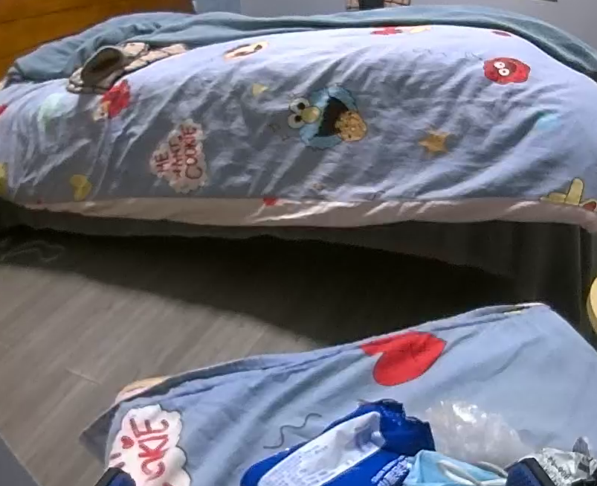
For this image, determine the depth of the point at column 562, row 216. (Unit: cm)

53.7

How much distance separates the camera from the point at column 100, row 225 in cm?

122.0

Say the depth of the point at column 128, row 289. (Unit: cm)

109.2

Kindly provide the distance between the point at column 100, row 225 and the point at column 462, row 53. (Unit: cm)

101.1

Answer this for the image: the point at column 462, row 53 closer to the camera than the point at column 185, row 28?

Yes.

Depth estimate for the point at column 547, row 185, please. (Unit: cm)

54.8

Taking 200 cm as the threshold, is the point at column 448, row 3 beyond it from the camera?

Yes.

